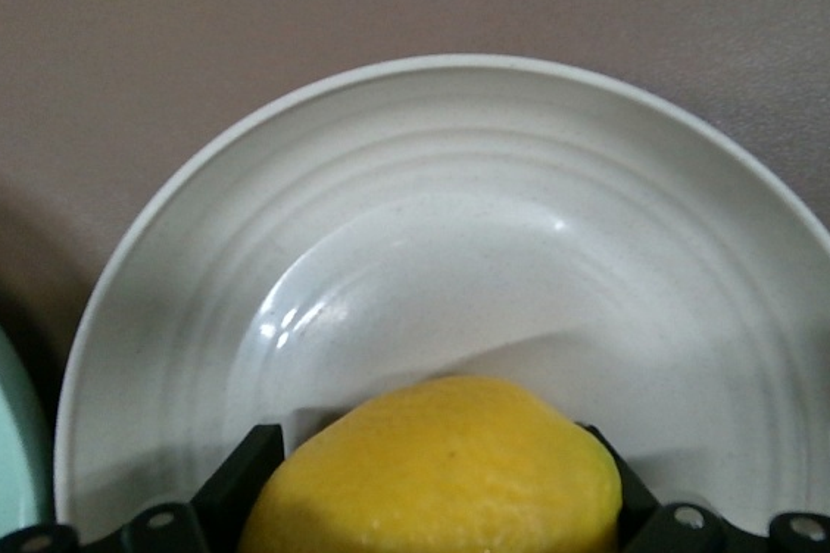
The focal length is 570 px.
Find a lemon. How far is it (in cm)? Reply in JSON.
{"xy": [452, 475], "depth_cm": 10.5}
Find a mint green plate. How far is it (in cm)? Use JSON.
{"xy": [19, 434], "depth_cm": 14.1}
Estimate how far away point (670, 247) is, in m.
0.133
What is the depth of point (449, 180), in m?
0.141
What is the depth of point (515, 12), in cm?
14.9
